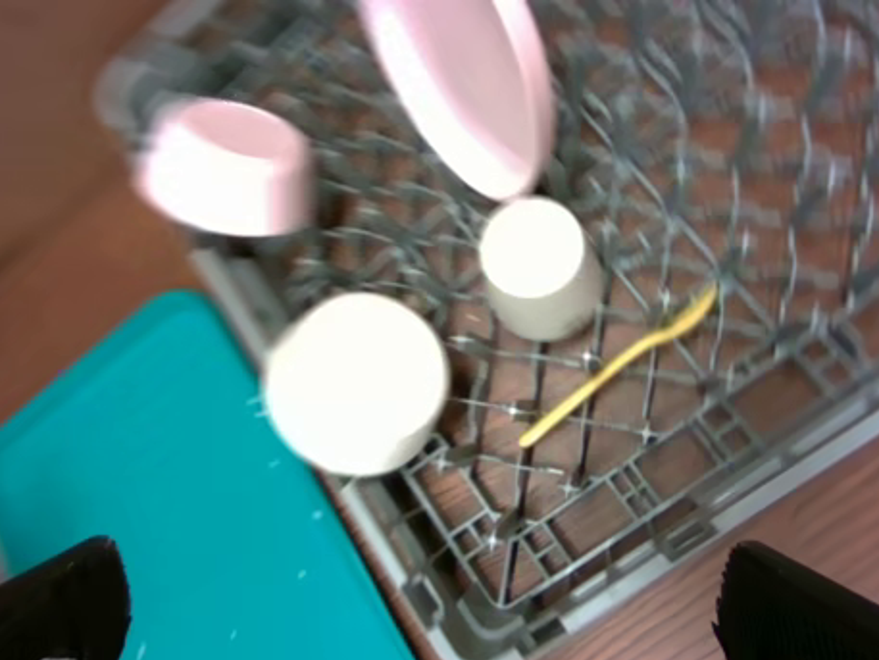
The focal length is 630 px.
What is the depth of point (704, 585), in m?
0.402
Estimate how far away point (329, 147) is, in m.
0.511
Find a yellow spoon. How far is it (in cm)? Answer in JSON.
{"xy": [693, 314], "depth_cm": 39.7}
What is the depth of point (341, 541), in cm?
47.9
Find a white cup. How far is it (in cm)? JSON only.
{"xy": [535, 256], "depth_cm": 34.5}
